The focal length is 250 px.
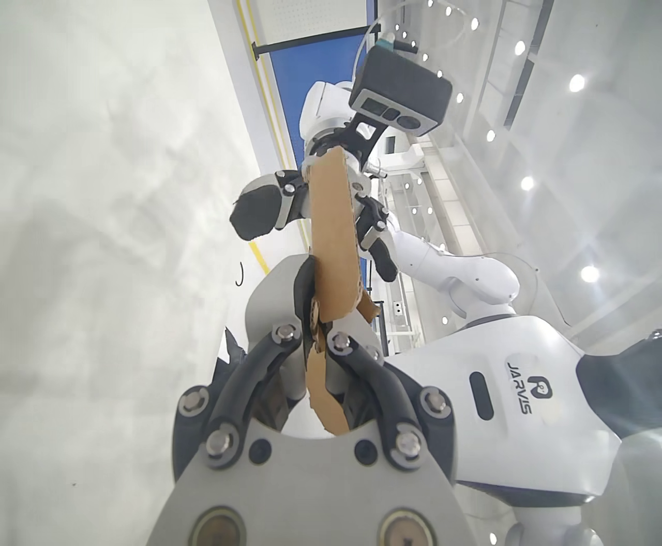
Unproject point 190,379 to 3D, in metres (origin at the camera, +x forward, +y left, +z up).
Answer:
(0.312, 0.161, -0.131)

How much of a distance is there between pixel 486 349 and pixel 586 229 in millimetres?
4589

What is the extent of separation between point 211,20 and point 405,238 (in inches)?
21.86

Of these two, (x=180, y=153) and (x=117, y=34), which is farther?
(x=180, y=153)

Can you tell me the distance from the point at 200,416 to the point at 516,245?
5.538 m

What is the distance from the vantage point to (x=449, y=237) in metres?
5.288

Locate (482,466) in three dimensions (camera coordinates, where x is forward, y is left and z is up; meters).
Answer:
(0.339, -0.243, -0.275)

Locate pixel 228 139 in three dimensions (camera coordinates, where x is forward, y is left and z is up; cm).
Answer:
(44.6, 16.1, 25.4)

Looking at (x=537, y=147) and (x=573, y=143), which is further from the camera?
(x=537, y=147)

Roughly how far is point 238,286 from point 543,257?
4828 millimetres

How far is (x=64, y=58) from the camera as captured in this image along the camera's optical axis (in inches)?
6.37

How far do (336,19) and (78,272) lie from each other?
291.4cm

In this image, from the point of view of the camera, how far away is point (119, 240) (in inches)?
8.62

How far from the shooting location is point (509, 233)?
4344mm

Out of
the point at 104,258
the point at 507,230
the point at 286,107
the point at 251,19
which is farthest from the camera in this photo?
the point at 507,230

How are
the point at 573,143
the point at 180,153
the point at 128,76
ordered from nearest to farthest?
1. the point at 128,76
2. the point at 180,153
3. the point at 573,143

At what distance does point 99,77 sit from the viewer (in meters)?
0.195

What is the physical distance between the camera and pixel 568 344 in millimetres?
393

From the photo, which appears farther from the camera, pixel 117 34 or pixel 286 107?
pixel 286 107

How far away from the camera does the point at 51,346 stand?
157mm

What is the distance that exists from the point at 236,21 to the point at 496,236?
5100 millimetres

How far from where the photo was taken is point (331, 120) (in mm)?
266

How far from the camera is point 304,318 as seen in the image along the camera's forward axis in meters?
0.107
